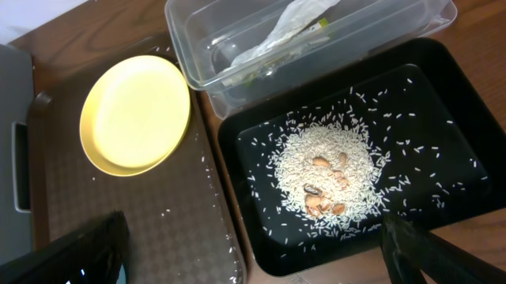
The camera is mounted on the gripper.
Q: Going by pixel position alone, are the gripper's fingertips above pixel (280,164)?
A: no
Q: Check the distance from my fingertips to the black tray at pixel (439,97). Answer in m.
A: 0.307 metres
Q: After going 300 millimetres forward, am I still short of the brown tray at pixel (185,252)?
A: no
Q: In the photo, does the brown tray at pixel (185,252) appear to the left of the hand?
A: yes
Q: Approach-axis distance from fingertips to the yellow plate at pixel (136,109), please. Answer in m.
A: 0.302 metres
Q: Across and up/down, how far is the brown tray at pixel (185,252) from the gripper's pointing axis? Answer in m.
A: left: 0.084 metres / down: 0.194 metres
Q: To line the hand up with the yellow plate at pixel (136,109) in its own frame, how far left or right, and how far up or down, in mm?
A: left: 177 millimetres / down: 47 millimetres
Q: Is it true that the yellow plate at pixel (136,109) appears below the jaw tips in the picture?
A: no
